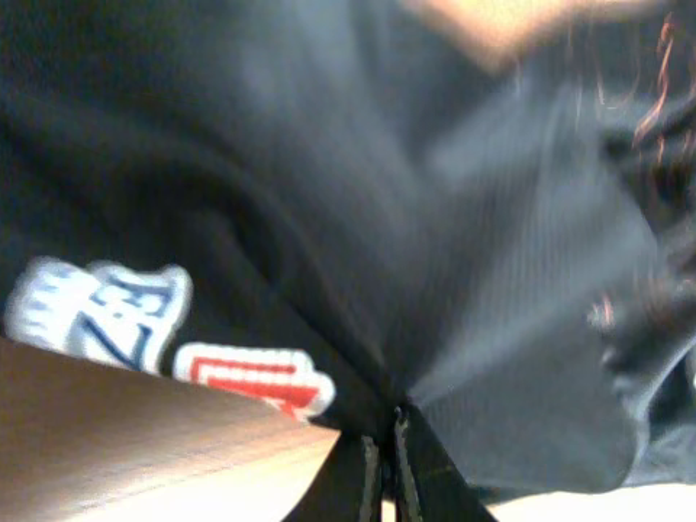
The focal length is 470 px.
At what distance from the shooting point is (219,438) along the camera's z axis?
12.8 centimetres

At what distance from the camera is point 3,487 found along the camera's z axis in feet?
0.347

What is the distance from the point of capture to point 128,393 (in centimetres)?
11.9

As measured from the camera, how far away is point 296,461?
13.9 centimetres

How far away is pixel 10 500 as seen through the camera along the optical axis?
0.349 feet

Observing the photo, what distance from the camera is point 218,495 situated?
0.419 feet

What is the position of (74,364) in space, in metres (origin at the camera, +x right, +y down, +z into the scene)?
(-0.063, 0.024, 0.114)

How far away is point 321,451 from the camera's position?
14.3 cm

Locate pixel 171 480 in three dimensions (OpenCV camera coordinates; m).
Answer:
(-0.044, 0.056, 0.122)

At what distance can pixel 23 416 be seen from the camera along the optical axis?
109mm

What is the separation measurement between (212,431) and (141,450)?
0.017m

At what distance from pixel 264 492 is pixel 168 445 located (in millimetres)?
31

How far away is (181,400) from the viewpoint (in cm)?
12.4

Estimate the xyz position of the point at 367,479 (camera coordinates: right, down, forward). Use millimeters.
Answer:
(3, 31, 67)
